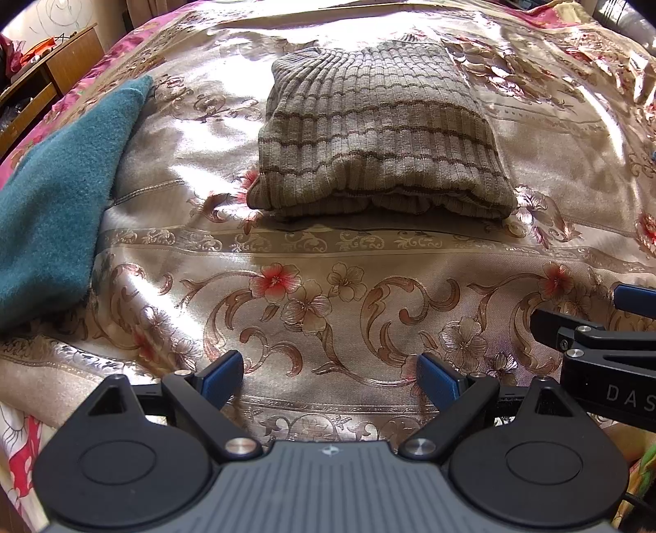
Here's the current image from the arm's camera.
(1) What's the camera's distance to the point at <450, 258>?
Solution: 17.5 centimetres
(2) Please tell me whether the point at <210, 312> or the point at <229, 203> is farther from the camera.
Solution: the point at <229, 203>
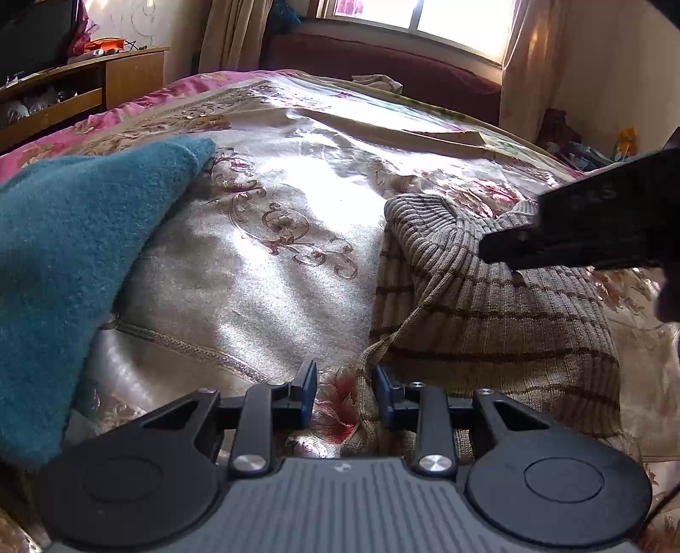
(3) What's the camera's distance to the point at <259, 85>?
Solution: 71.5 centimetres
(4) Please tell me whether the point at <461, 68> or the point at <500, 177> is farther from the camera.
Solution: the point at <461, 68>
